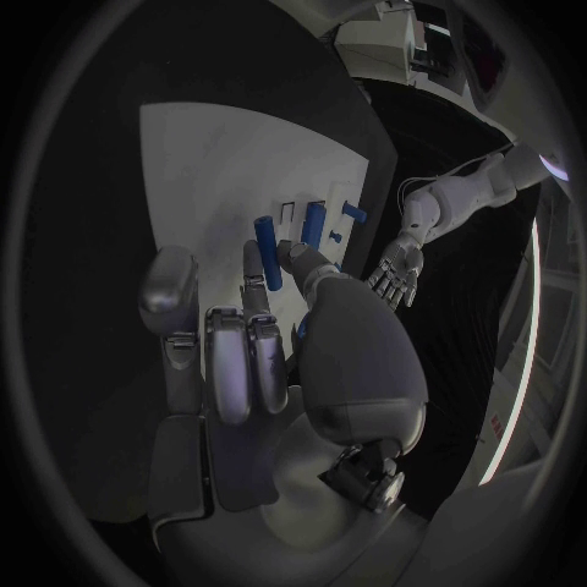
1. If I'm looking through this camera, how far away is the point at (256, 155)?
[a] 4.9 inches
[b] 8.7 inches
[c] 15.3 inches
[a] 4.9 inches
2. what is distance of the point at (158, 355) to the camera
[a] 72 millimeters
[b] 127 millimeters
[b] 127 millimeters
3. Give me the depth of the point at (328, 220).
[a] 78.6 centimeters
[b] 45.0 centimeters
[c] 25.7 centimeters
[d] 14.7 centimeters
[c] 25.7 centimeters
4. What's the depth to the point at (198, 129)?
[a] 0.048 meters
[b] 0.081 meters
[b] 0.081 meters
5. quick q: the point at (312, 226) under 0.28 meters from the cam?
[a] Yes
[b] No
[a] Yes
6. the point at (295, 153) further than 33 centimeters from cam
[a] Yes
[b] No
[b] No
